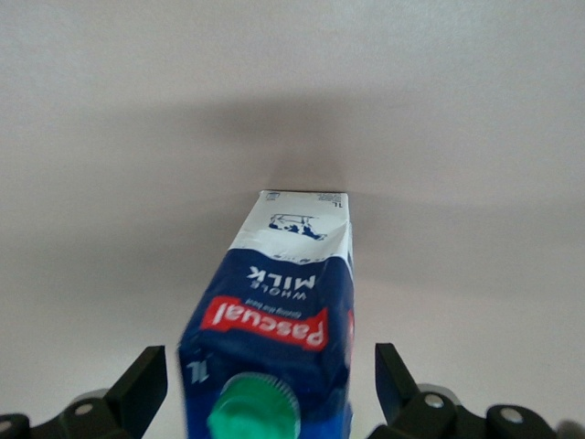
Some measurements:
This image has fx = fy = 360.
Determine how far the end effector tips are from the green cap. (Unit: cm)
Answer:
3 cm
